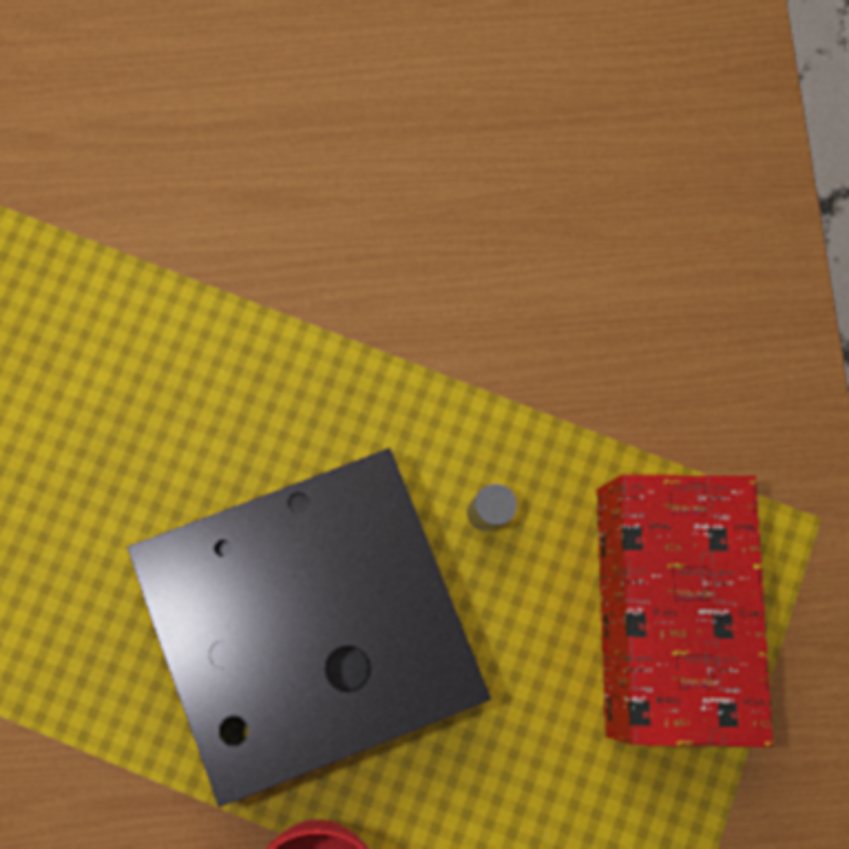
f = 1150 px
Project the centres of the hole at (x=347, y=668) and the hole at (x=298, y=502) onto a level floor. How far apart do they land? about 106 millimeters
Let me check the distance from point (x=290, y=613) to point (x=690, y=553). about 251 millimeters
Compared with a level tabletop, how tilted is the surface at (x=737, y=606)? about 0°
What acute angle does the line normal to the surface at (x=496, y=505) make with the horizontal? about 90°
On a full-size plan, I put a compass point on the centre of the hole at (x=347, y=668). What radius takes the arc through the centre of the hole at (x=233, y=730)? about 78 millimeters
